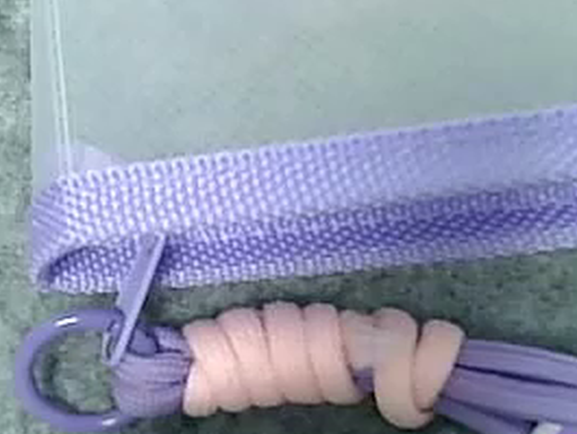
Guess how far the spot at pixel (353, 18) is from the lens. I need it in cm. 18 centimeters
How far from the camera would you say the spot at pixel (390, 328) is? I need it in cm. 15 centimeters
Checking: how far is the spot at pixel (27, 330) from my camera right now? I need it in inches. 6 inches
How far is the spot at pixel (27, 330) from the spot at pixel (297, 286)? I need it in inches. 2 inches
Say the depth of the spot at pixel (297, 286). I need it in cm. 16 centimeters
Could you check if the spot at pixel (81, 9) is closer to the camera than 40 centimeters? yep
